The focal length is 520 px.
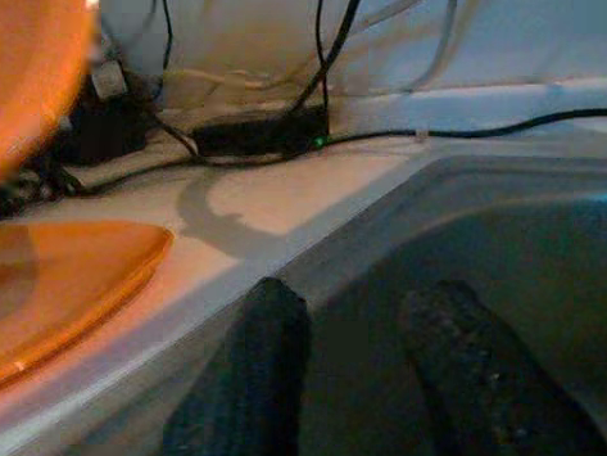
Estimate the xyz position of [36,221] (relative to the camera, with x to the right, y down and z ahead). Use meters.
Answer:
(-0.220, -0.005, 0.435)

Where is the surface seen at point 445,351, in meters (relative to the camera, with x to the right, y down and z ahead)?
(0.021, 0.019, 0.076)

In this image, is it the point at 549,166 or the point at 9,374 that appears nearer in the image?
the point at 9,374

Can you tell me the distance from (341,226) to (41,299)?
0.528ft

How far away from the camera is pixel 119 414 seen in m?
0.175

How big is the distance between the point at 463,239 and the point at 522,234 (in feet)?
0.109

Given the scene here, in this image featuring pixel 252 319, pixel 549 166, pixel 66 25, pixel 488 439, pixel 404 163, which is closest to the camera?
pixel 488 439

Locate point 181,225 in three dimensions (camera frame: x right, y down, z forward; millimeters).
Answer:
(-81, -1, 349)

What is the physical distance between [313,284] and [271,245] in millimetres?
57

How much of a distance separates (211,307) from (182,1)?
406 millimetres

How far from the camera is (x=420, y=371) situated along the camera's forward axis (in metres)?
0.082

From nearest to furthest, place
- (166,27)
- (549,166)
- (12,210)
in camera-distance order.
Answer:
(549,166), (12,210), (166,27)

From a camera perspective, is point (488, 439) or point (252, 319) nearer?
point (488, 439)

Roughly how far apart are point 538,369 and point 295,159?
1.247 ft

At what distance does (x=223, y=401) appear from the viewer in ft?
0.216

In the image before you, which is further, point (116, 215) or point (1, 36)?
point (116, 215)

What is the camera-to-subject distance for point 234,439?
0.201 feet

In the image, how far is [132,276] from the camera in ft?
0.856

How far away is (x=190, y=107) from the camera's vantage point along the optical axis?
1.922ft

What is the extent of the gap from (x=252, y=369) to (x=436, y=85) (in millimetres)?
369

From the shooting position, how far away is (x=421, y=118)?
40.7cm

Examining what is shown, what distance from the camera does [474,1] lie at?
355 millimetres

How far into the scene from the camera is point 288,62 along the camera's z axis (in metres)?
0.473
